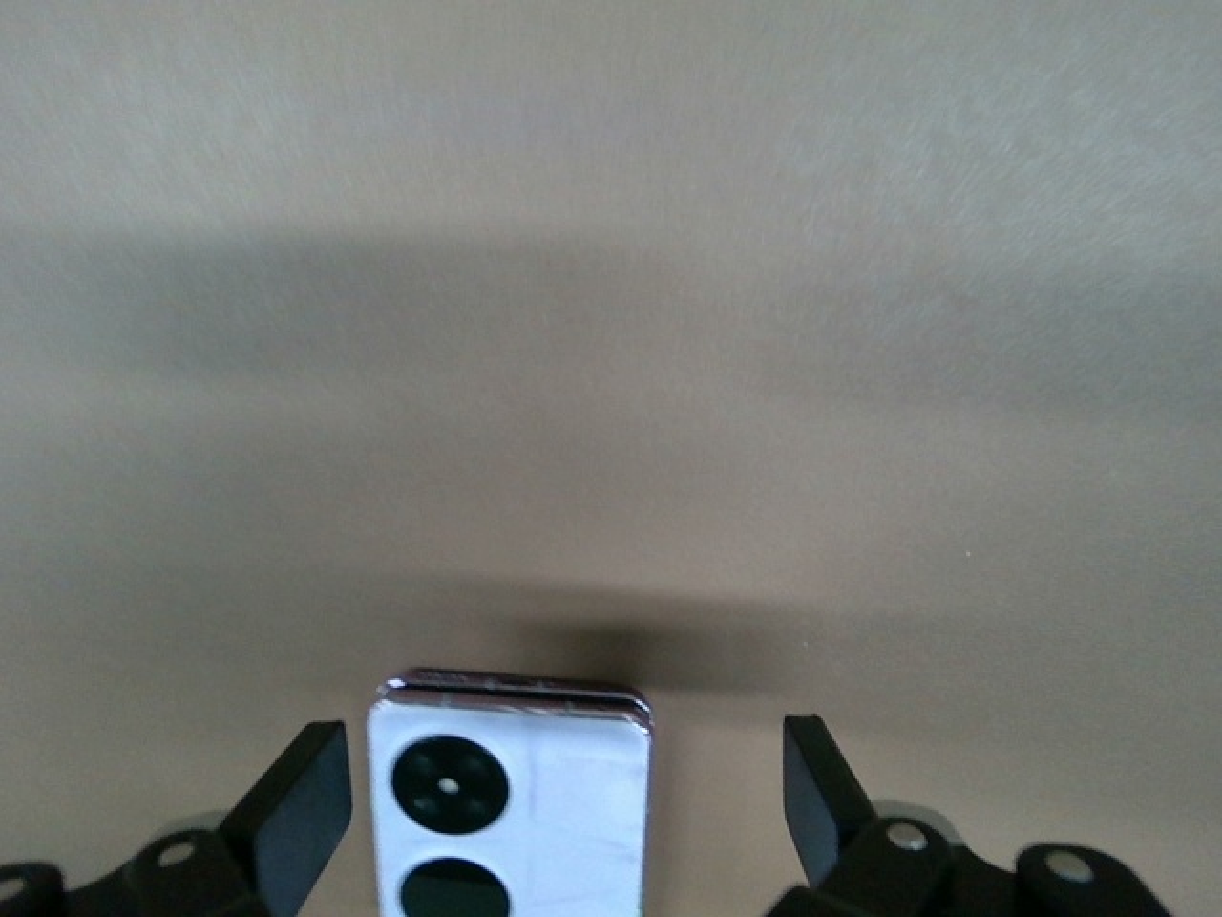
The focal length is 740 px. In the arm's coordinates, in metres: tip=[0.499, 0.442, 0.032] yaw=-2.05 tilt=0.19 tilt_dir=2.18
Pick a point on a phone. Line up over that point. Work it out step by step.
Phone: pixel (506, 778)
Spot straight below the gripper: (584, 652)
Error right in the picture ≈ -0.018 m
Error up in the picture ≈ -0.025 m
Picture right, in the arm's axes = (cos(yaw), sin(yaw)) = (cos(-2.05), sin(-2.05)) = (-0.461, -0.887)
Picture up, in the arm's axes = (-sin(yaw), cos(yaw)) = (0.887, -0.461)
Move = error right · picture right + error up · picture up = -0.018 · (-0.461, -0.887) + (-0.025) · (0.887, -0.461) = (-0.014, 0.027) m
New position = tip + move = (0.499, 0.442) + (-0.014, 0.027) = (0.485, 0.469) m
Length of the move = √((-0.014)² + 0.027²) = 0.030 m
Lined up already (within 0.02 m)? 0.030 ≥ 0.02, so no
